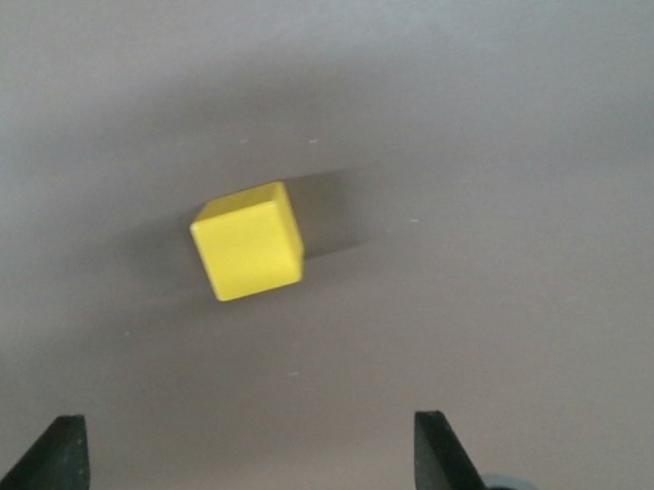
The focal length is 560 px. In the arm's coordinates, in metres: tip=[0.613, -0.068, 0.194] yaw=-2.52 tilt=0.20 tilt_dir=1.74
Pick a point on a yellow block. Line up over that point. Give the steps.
Yellow block: at (245, 232)
Spot straight below the gripper: (289, 247)
Error right in the image ~ -0.025 m
Error up in the image ~ 0.009 m
Image right, in the arm's axes = (cos(yaw), sin(yaw)) = (cos(-2.52), sin(-2.52)) = (-0.813, -0.582)
Image up, in the arm's axes = (-sin(yaw), cos(yaw)) = (0.582, -0.813)
Move = error right * image right + error up * image up = -0.025 * (-0.813, -0.582) + 0.009 * (0.582, -0.813) = (0.026, 0.007) m
New position = tip + move = (0.613, -0.068) + (0.026, 0.007) = (0.639, -0.061) m
Distance to move = sqrt(0.026**2 + 0.007**2) = 0.027 m
Lined up before moving (within 0.02 m)? 0.027 >= 0.02, so no
